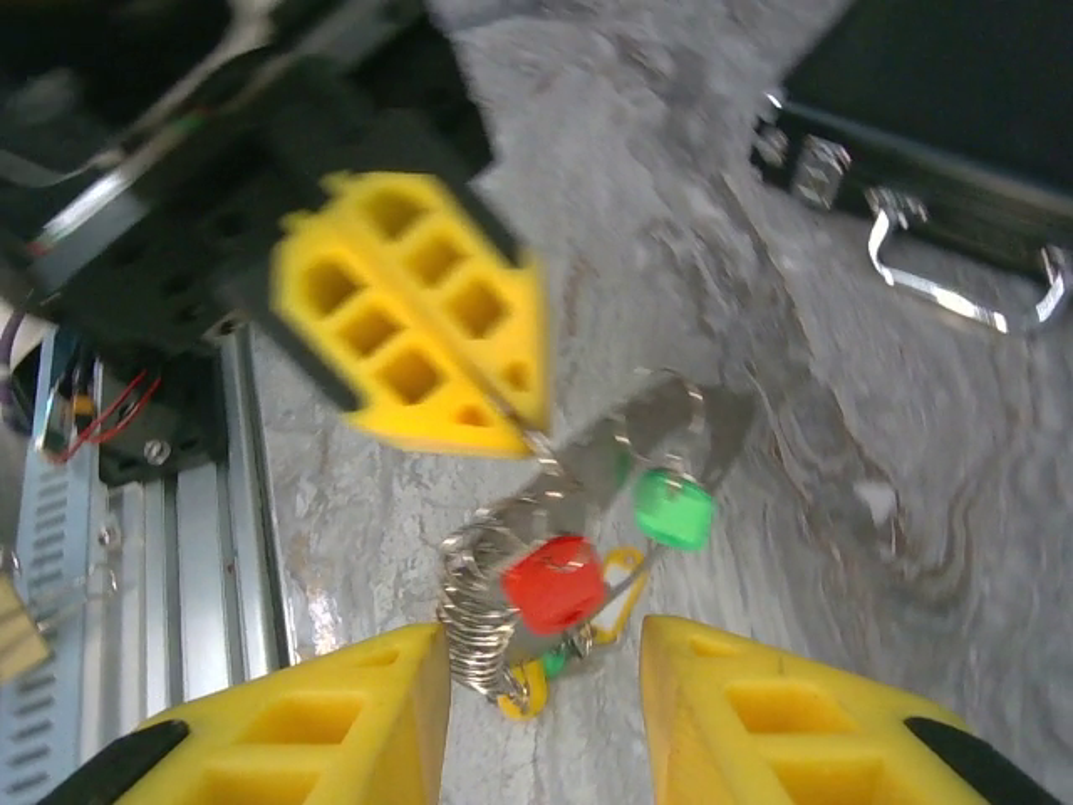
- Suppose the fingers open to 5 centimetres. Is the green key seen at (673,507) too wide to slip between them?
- No
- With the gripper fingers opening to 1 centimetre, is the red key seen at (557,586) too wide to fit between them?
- Yes
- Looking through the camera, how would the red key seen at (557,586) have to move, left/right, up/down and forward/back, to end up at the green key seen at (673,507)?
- 2.9 centimetres to the right, 1.4 centimetres up, 1.9 centimetres forward
